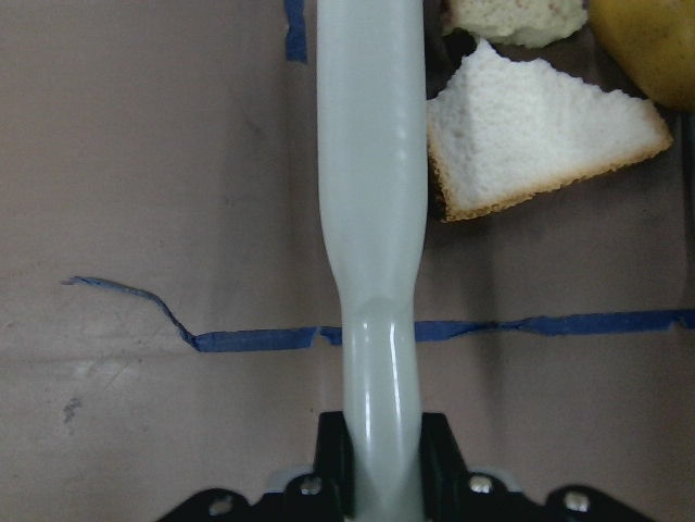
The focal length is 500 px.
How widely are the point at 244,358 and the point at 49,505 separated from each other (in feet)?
0.394

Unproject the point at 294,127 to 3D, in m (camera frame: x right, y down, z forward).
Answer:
(-0.027, -0.066, 0.246)

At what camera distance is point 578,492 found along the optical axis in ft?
0.352

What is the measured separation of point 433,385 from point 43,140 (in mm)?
225

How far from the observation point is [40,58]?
0.248m

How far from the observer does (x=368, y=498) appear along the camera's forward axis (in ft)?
0.445

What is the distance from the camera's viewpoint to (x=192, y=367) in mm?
245

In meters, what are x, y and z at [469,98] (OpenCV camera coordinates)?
(0.055, -0.075, 0.230)

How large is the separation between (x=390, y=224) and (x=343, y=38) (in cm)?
5.8

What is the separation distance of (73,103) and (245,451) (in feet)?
0.624

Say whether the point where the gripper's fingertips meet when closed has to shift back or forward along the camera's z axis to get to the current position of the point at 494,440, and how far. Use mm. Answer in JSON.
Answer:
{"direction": "forward", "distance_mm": 82}

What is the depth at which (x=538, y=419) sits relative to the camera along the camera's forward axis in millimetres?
242

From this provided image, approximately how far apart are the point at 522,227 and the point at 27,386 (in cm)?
25.4

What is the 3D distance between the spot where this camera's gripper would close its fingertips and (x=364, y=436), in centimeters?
2.5

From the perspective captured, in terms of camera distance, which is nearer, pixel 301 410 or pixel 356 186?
pixel 356 186

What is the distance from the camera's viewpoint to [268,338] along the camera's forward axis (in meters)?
0.245

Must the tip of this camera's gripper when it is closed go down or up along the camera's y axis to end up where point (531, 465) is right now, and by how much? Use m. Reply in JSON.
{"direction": "down", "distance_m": 0.040}

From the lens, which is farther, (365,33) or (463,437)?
(463,437)

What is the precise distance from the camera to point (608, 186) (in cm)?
24.3

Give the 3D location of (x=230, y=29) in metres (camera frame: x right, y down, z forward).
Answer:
(-0.059, -0.114, 0.247)

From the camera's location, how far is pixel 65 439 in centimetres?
24.6

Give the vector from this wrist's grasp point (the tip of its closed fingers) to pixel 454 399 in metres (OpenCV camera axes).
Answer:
(0.038, 0.008, 0.083)

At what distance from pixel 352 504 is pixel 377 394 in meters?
0.030

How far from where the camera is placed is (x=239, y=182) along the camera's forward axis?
0.807 ft
